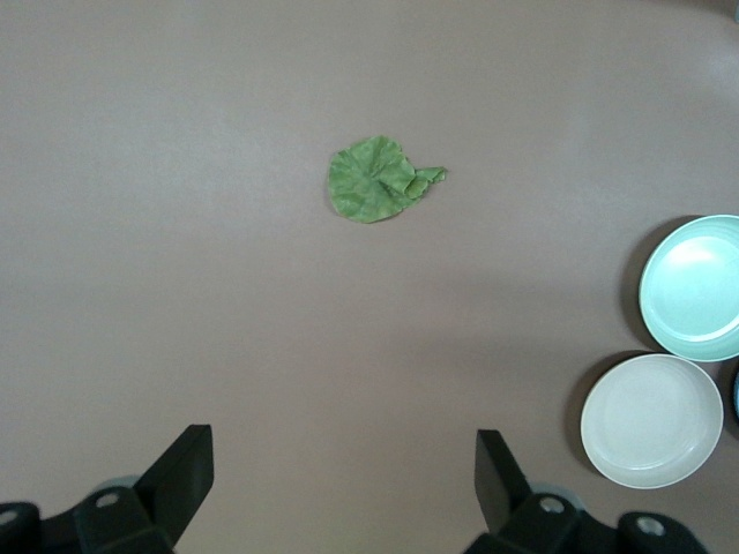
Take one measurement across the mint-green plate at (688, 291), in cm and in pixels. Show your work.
Real size ≈ 18.4 cm
Opposite edges: (689, 223), (689, 358)
Apparent size = 358 - 223 = 135 px
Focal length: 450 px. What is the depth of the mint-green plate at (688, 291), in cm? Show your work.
Distance = focal length × real size / apparent size = 450 × 18.4 / 135 = 61.3 cm
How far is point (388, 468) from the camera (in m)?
0.644
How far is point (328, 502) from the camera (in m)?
0.651
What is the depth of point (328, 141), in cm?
58.1
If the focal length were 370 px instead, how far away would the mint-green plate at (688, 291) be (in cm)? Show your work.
Distance = focal length × real size / apparent size = 370 × 18.4 / 135 = 50.4 cm
